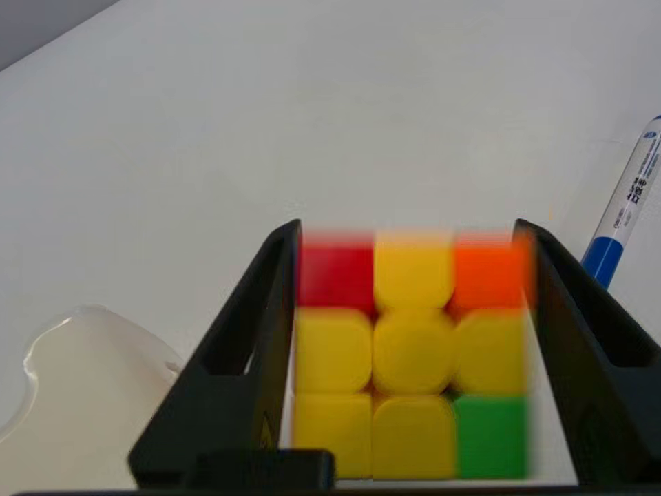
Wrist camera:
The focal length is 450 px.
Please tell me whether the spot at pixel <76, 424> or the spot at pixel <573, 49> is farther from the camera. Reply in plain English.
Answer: For the spot at pixel <76, 424> versus the spot at pixel <573, 49>, the deeper object is the spot at pixel <573, 49>.
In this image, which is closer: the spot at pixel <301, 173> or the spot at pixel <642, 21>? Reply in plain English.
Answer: Comparing the spot at pixel <301, 173> with the spot at pixel <642, 21>, the nearer to the camera is the spot at pixel <301, 173>.
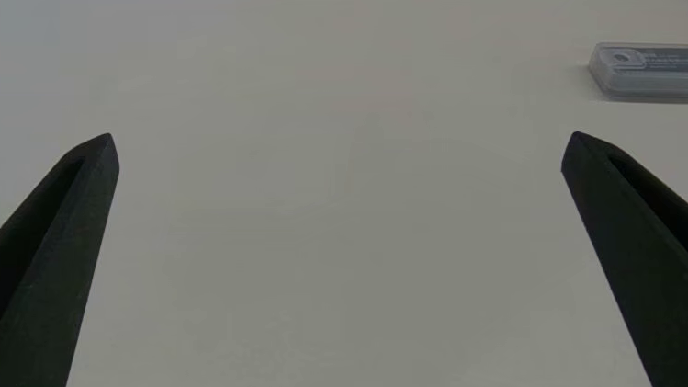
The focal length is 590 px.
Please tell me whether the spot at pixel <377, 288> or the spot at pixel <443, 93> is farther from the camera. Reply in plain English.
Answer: For the spot at pixel <377, 288> versus the spot at pixel <443, 93>, the deeper object is the spot at pixel <443, 93>.
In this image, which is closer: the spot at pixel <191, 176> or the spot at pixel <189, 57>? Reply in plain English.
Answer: Comparing the spot at pixel <191, 176> with the spot at pixel <189, 57>, the nearer to the camera is the spot at pixel <191, 176>.
